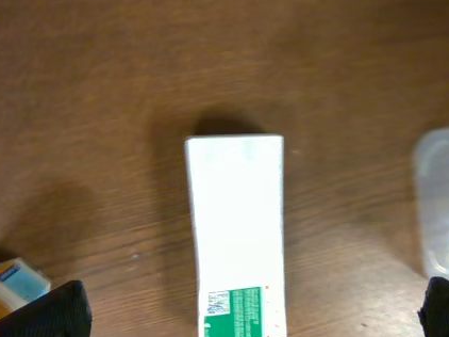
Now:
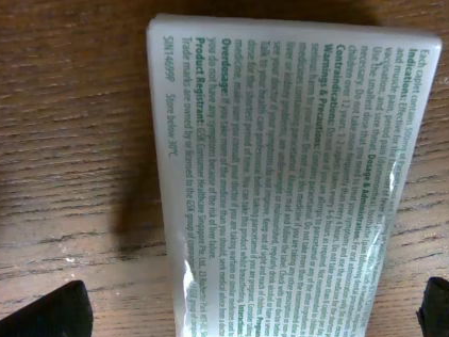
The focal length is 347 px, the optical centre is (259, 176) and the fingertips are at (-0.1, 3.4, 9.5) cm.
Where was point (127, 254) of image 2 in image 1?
[163, 249]
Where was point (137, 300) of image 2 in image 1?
[169, 279]
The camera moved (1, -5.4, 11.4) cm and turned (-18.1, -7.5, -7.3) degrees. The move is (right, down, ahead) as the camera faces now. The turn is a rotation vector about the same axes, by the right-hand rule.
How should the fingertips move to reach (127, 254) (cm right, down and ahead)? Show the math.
Same point in image 1: (163, 249)
Lens distortion: small
With the camera's turn undone = (163, 249) rotated by (18.1, 7.5, 7.3) degrees = (210, 128)
Parallax in y = 128 − 254 = -126 px
Pixels from centre = 128 − 176 = -48 px
Depth = (focal length × move down − pixels from centre × move ahead) / parallax = (347 × (-5.4) − (-48) × 11.4) / (-126) = (-1873.8 − (-547.2)) / (-126) = -1326.6 / (-126) = 10.5 cm
Right of the camera = (x − centre x) × depth / focal length = (127 − 259) × 10.5 / 347 = -4.0 cm
Down from the camera = (y − centre y) × depth / focal length = (254 − 176) × 10.5 / 347 = 2.4 cm
Offset = (right, down, depth) − fingertips = (-4.0, 2.4, 10.5) − (-0.1, 3.4, 9.5) = (-3.9, -1.0, 1.0) cm
Would closing now pinch that exact spot? maybe
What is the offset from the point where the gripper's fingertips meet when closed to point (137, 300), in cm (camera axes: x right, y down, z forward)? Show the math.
Same point in image 1: (169, 279)
Lens distortion: small
With the camera's turn undone = (169, 279) rotated by (18.1, 7.5, 7.3) degrees = (214, 157)
Parallax in y = 157 − 300 = -143 px
Pixels from centre = 157 − 176 = -19 px
Depth = (focal length × move down − pixels from centre × move ahead) / parallax = (347 × (-5.4) − (-19) × 11.4) / (-143) = (-1873.8 − (-216.6)) / (-143) = -1657.2 / (-143) = 11.6 cm
Right of the camera = (x − centre x) × depth / focal length = (137 − 259) × 11.6 / 347 = -4.1 cm
Down from the camera = (y − centre y) × depth / focal length = (300 − 176) × 11.6 / 347 = 4.1 cm
Offset = (right, down, depth) − fingertips = (-4.1, 4.1, 11.6) − (-0.1, 3.4, 9.5) = (-4.0, 0.7, 2.1) cm
Would closing now pinch that exact spot? maybe
